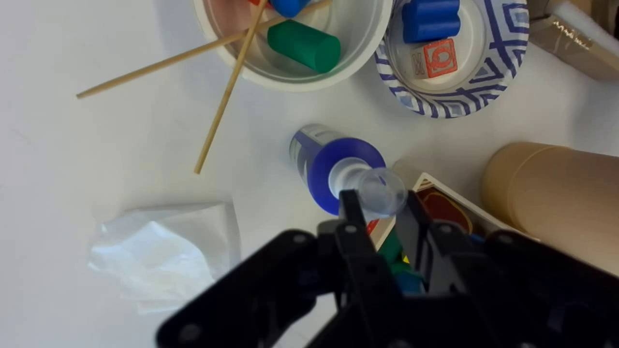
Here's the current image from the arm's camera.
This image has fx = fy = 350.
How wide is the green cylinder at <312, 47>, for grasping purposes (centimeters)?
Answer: 2.9
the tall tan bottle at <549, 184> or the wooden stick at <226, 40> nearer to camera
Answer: wooden stick
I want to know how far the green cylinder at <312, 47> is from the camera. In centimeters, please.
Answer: 28.0
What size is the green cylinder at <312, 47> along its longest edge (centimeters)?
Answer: 6.6
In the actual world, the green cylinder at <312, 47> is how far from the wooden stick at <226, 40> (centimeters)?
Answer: 6.6
